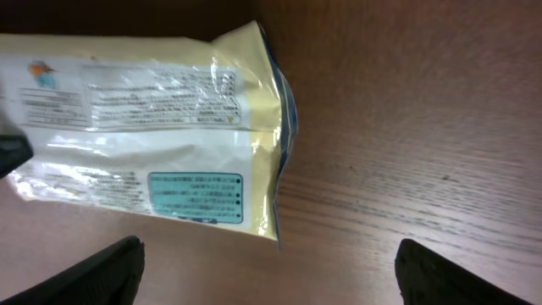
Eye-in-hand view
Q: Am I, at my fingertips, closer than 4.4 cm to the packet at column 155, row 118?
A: No.
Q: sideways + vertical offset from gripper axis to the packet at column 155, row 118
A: Left by 6.6 cm; up by 2.3 cm.
